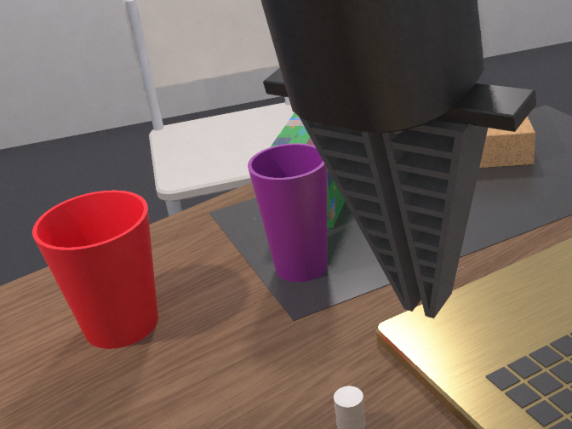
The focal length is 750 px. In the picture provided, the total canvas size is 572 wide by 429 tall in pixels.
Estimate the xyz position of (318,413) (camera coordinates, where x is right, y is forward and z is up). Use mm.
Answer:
(22, 511, -135)

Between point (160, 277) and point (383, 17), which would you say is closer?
point (383, 17)

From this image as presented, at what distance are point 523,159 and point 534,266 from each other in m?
0.199

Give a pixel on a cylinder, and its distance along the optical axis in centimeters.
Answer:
(349,408), 47.7 centimeters

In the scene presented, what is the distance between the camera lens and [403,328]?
1.828 feet

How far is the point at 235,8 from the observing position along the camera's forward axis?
200.0 centimetres

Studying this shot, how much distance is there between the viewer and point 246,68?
6.836 ft

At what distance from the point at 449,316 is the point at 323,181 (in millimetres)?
144

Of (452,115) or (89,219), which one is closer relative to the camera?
(452,115)

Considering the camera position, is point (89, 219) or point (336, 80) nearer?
point (336, 80)

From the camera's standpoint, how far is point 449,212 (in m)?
0.258

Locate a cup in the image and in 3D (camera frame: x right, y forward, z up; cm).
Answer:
[293,208], at (0.6, 59.8, 0.5)

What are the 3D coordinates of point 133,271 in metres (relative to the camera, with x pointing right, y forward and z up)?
(-0.115, 0.566, -0.042)

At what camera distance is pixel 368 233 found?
29.5 centimetres

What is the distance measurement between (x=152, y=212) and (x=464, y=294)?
2.167 meters

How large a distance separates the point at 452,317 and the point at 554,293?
83mm

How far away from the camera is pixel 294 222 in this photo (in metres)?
0.607

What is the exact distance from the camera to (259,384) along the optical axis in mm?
542

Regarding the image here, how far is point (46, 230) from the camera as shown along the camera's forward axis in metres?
0.584
